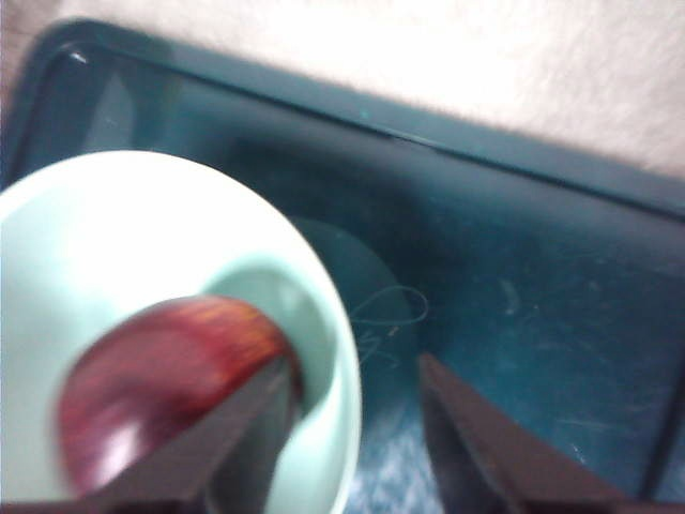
Would shoving the dark tray at <521, 259> leftward bring it closer to the middle of the picture? Answer in JSON.
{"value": "yes"}
Gust hitting the bowl at <112, 235> on its centre-facing side: would it move left or right in the photo? Answer in JSON.
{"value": "left"}
